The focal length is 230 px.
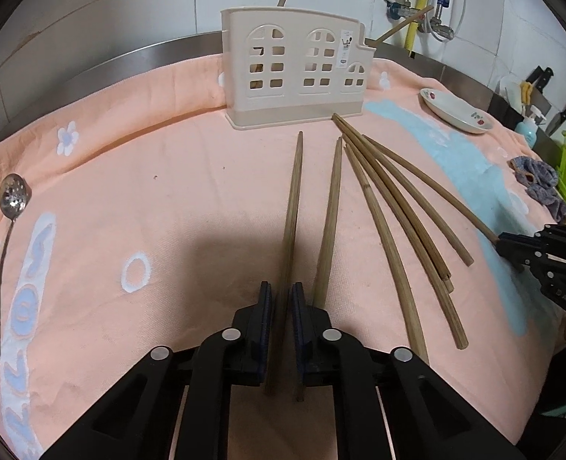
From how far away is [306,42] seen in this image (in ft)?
0.602

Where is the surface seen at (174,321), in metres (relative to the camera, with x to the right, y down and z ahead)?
(-0.060, 0.050, 0.112)

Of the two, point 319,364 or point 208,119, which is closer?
point 319,364

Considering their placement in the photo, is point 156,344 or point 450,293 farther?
point 450,293

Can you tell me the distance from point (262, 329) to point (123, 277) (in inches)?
4.14

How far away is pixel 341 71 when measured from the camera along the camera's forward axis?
0.229 meters

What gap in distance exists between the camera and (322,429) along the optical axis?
79mm

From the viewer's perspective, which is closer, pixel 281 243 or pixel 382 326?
pixel 382 326

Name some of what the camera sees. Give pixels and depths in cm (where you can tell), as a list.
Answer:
- peach towel [165, 183]: 18.2 cm
- slotted metal spoon [14, 198]
- beige utensil holder [294, 70]: 20.9 cm

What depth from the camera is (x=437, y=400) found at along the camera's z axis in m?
0.043

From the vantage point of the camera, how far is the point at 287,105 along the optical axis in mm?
241

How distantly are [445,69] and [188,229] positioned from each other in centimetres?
73.9

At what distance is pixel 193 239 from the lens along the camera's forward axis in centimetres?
14.7

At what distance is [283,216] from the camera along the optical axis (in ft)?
0.536

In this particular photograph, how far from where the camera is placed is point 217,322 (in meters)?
0.113

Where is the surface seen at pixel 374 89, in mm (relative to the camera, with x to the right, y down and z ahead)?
(184, -283, 381)

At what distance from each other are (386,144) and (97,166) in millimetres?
349

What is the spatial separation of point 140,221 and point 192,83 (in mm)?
200
